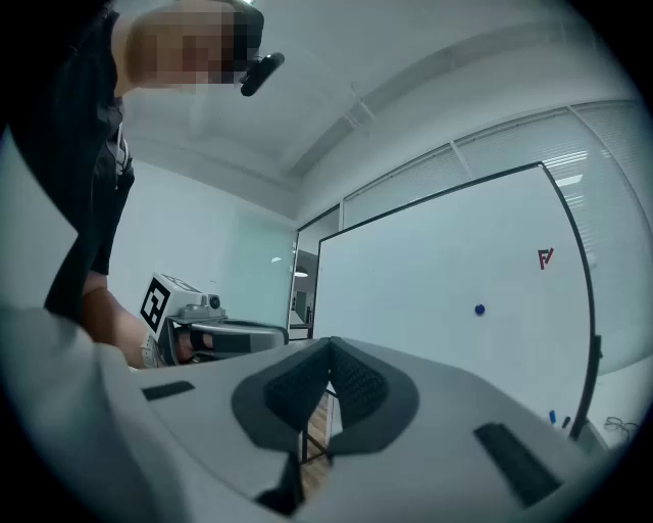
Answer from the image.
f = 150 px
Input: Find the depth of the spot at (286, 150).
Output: Around 87.2 inches.
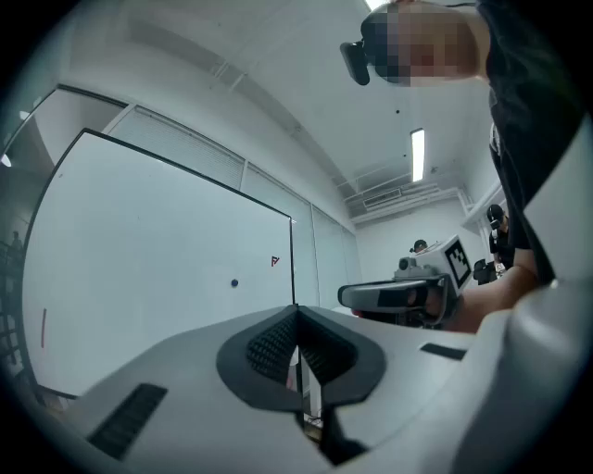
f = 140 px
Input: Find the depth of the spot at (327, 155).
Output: Around 98.8 inches.
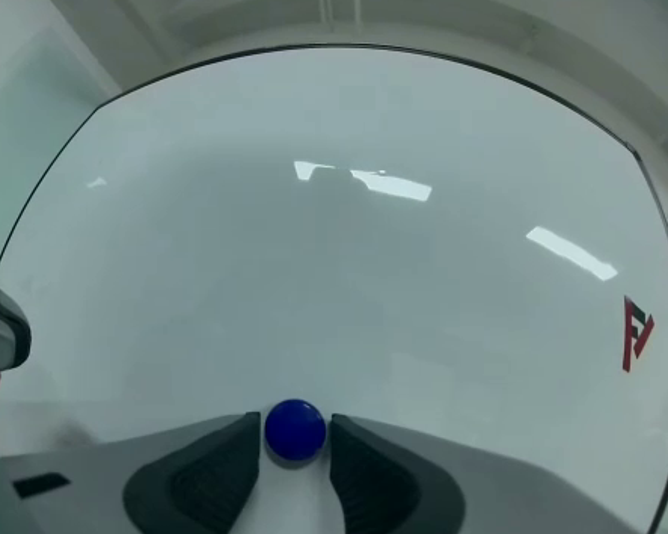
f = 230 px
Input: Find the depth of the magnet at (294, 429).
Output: Around 3.5 inches.
